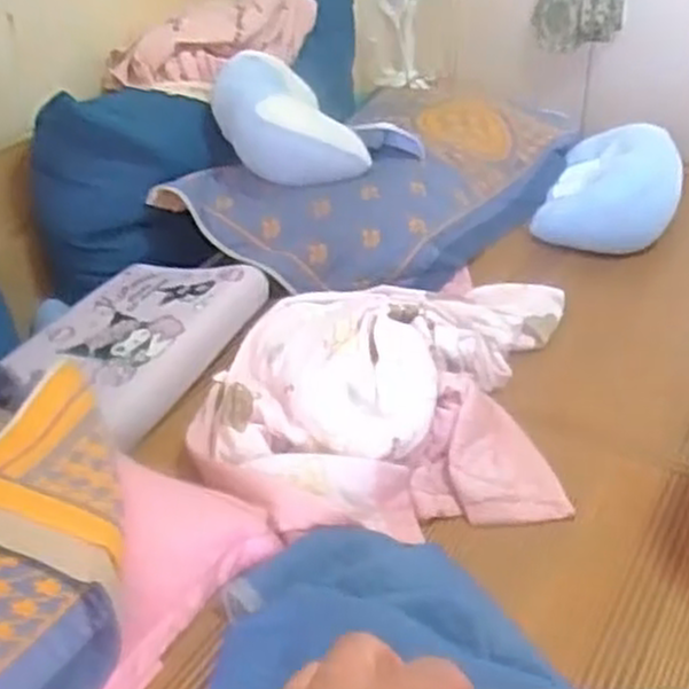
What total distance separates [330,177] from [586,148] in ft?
1.617

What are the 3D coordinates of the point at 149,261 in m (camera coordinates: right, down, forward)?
(-0.300, -0.126, 1.394)

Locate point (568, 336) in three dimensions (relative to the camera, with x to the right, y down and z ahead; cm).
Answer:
(31.4, -1.1, 128.0)

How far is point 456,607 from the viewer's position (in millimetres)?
816

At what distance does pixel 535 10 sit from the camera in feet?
8.205

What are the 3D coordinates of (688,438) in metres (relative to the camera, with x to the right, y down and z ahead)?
(0.399, 0.109, 1.052)

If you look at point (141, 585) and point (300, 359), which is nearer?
point (141, 585)

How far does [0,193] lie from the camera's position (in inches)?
51.23

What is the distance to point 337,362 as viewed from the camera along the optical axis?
1042 mm

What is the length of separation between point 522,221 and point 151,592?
89.3 cm

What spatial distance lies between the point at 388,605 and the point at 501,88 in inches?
82.94

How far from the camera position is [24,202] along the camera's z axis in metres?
1.348

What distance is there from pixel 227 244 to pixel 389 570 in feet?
2.149

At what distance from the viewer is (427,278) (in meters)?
1.352

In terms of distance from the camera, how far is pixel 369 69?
2.254 meters

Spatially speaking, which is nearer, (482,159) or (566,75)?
(482,159)

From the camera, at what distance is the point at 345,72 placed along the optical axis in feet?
5.964

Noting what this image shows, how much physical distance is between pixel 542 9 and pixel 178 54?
130.1cm

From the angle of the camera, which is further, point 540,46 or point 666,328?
point 540,46

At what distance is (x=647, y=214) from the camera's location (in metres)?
1.456

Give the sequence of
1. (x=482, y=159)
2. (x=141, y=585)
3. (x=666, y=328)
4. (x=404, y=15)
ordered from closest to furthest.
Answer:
(x=141, y=585) < (x=666, y=328) < (x=482, y=159) < (x=404, y=15)

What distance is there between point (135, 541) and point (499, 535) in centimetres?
37.1

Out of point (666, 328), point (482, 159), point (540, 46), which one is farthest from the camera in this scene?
point (540, 46)
